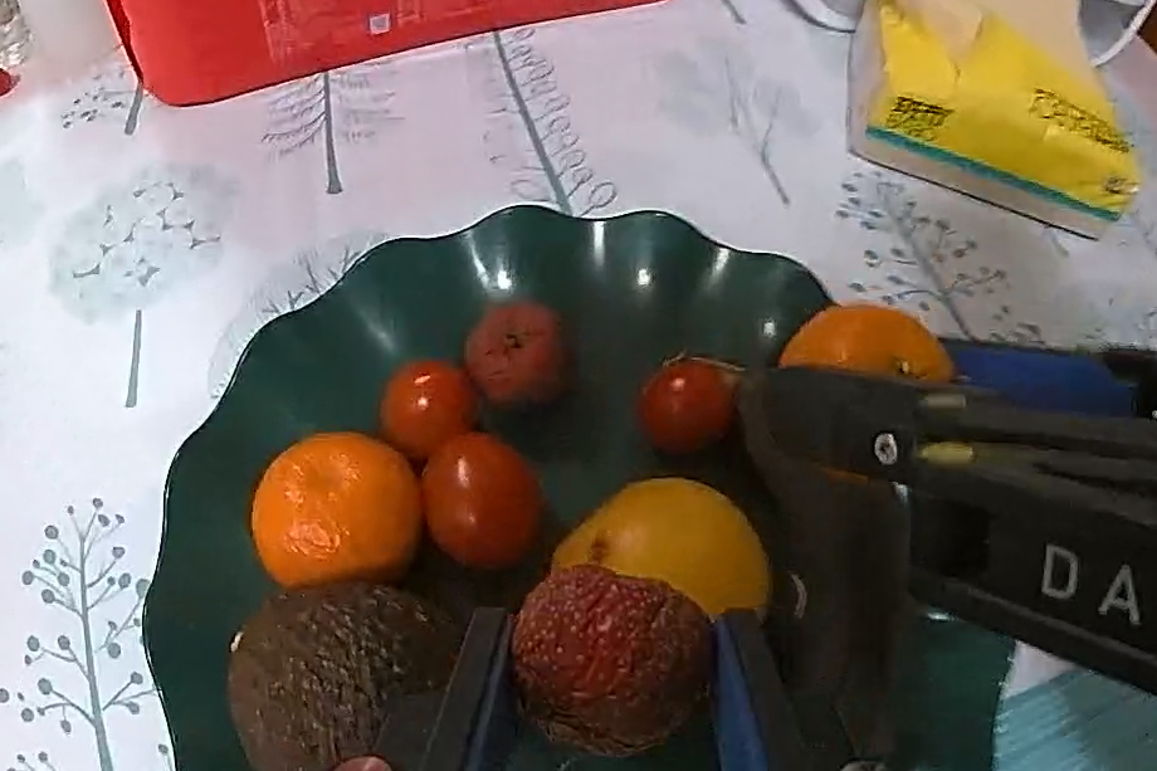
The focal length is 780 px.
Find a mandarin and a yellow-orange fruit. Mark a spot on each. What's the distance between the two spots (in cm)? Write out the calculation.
Mandarin: pixel (337, 508), depth ≈ 18.3 cm
Yellow-orange fruit: pixel (670, 542), depth ≈ 17.0 cm
Gap across the image ≈ 8.1 cm
Depth gap = 18.3 − 17.0 = 1.3 cm
Total distance = √(gap across the image² + depth gap²) = √(8.1² + 1.3²) = 8.2 cm
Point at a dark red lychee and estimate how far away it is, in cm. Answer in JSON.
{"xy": [610, 655], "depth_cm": 10.8}
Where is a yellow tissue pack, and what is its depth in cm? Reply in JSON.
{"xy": [997, 102], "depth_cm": 27.5}
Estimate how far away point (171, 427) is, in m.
0.230
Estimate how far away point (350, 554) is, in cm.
18.3
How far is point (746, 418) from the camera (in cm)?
22.6
